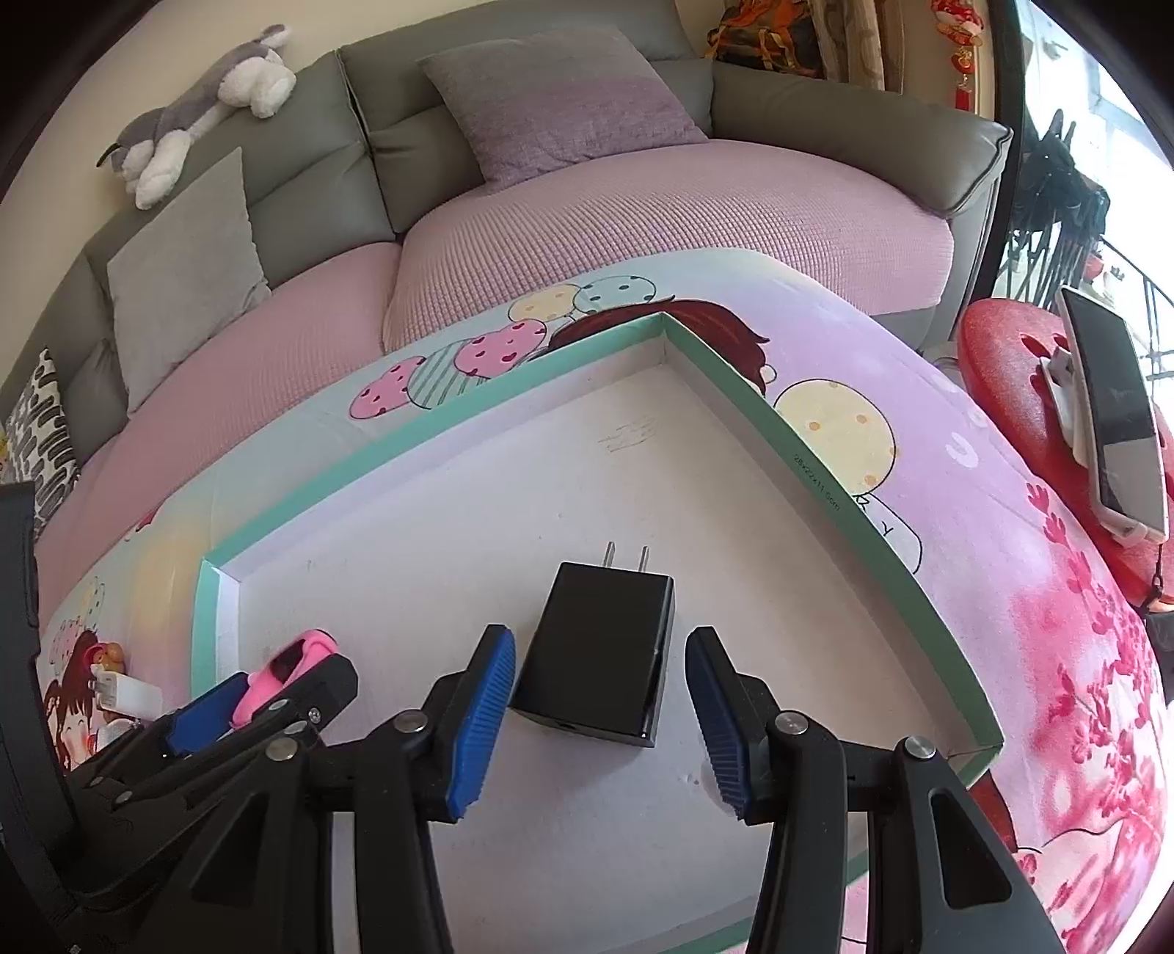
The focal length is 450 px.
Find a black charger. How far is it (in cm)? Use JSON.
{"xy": [599, 653], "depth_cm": 12.4}
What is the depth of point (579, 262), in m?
0.364
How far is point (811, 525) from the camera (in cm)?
15.8
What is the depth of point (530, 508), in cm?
19.3
